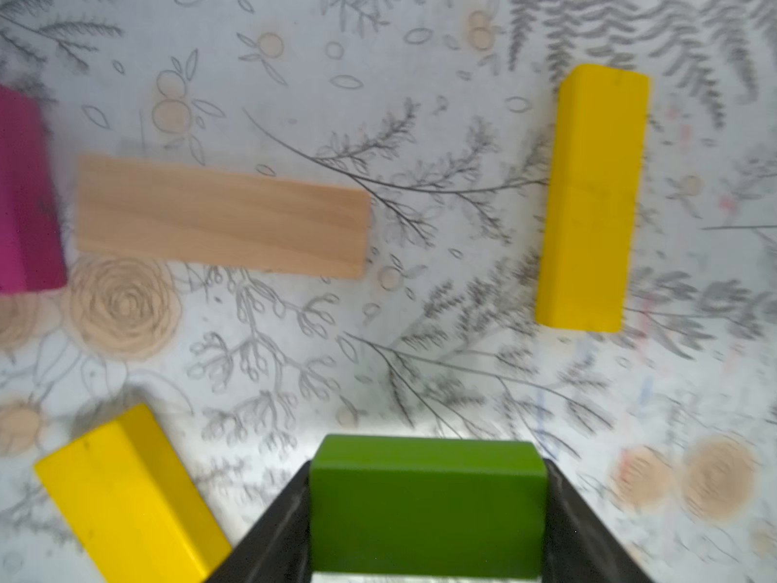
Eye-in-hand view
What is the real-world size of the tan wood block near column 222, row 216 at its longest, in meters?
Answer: ~0.091 meters
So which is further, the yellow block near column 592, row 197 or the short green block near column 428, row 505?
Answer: the yellow block
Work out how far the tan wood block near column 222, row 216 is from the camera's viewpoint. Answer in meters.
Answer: ~0.107 meters
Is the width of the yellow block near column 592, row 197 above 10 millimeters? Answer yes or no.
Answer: yes
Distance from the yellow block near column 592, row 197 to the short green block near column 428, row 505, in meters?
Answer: ~0.109 meters
